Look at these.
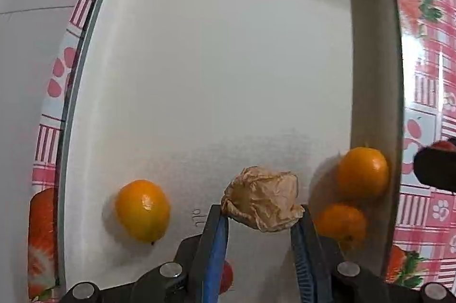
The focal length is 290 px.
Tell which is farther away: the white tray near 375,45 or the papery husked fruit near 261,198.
white tray

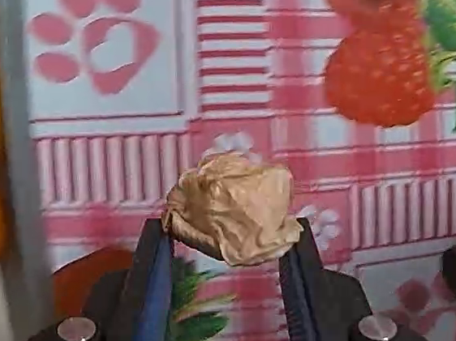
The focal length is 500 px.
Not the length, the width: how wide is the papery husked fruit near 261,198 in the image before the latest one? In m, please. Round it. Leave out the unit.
0.03

